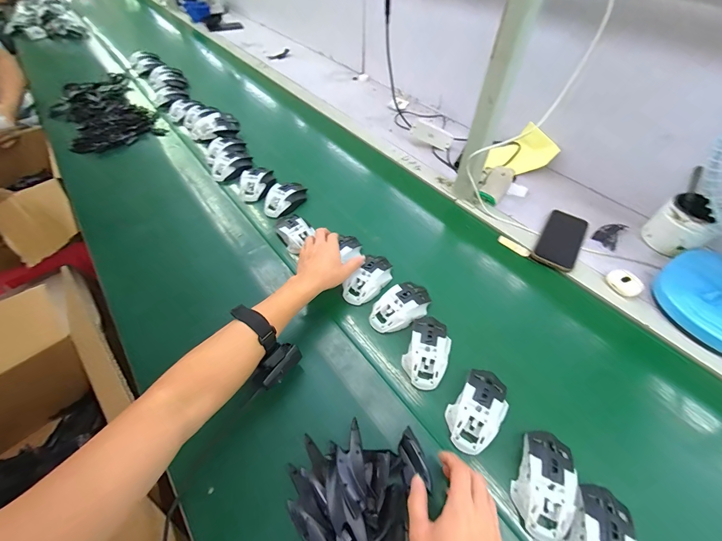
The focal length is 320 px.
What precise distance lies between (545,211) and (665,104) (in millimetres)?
262

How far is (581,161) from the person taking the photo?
0.726 m

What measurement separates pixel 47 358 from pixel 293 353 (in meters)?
0.572

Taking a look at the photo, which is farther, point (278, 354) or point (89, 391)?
point (89, 391)

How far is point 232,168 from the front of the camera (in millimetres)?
781

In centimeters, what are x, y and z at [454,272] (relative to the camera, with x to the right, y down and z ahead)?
(32.7, 0.8, 110.5)

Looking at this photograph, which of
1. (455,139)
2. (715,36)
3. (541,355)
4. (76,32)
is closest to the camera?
(715,36)

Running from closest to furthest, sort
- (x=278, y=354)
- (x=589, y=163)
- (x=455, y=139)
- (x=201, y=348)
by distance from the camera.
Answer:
(x=201, y=348)
(x=278, y=354)
(x=589, y=163)
(x=455, y=139)

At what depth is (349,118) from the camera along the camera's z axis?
0.976m

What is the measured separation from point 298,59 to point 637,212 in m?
1.204

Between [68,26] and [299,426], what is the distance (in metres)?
1.833

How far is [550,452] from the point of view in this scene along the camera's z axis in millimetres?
395

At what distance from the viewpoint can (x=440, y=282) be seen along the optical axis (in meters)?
1.164

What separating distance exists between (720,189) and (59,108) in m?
1.552

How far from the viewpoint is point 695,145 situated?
57.5 cm

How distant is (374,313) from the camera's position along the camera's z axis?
536 mm

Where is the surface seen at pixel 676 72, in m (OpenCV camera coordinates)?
(0.550, -0.344, 0.550)

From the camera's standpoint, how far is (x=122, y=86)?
1032 millimetres

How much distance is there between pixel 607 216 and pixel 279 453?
793 millimetres

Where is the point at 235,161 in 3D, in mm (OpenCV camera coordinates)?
(-308, -269, 777)

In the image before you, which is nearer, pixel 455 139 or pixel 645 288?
pixel 645 288

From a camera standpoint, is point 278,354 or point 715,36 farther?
point 715,36

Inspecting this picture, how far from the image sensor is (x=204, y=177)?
0.771 m
